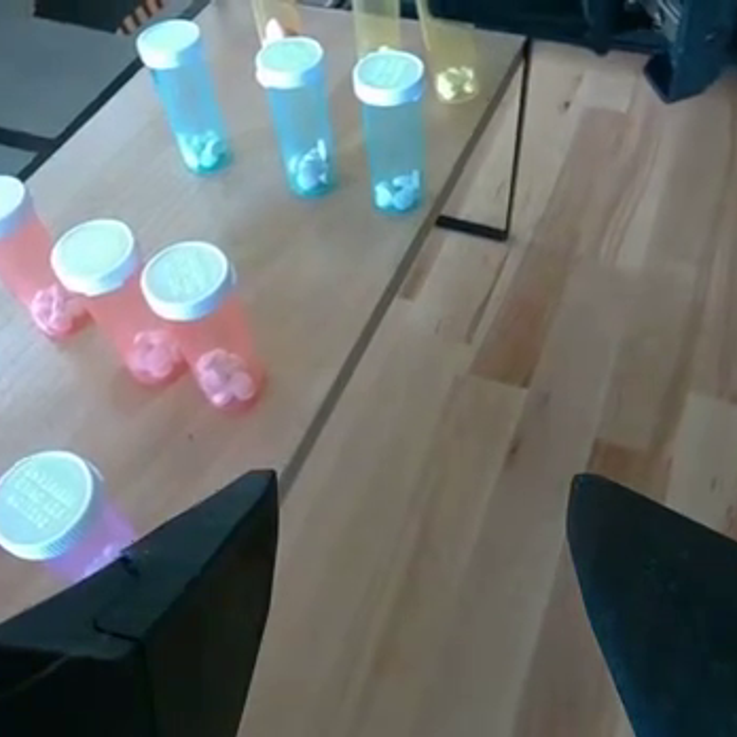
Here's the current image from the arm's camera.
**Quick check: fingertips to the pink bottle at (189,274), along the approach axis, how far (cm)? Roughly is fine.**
approximately 10 centimeters

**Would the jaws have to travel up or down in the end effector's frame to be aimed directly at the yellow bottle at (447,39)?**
up

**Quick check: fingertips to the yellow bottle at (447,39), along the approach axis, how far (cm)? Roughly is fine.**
approximately 30 centimeters

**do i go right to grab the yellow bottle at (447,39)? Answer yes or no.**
yes

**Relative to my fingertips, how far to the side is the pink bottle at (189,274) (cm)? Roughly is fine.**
left 7 centimeters

